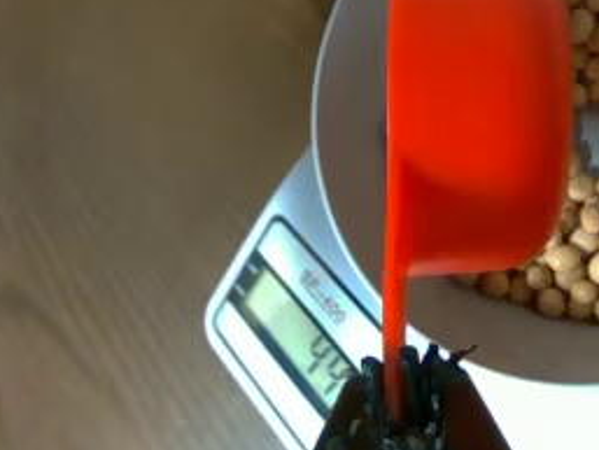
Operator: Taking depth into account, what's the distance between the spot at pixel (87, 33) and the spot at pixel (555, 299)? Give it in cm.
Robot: Around 27.4 cm
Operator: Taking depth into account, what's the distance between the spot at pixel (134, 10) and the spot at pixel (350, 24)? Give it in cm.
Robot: Around 19.6 cm
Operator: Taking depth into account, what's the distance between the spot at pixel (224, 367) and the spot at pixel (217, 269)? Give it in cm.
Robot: Around 3.8 cm
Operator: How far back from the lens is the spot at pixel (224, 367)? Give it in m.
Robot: Around 0.306 m
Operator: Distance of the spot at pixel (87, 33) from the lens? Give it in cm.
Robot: Around 36.8 cm
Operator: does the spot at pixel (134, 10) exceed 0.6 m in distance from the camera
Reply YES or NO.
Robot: NO
